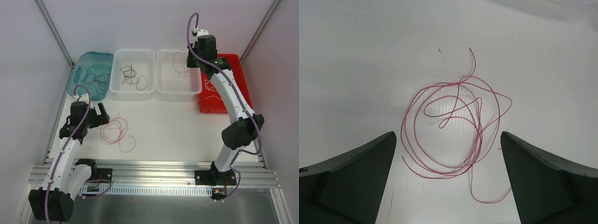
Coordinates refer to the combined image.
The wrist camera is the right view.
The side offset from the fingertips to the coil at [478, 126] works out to 5.7 cm to the right.
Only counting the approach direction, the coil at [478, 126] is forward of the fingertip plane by 9.2 cm.
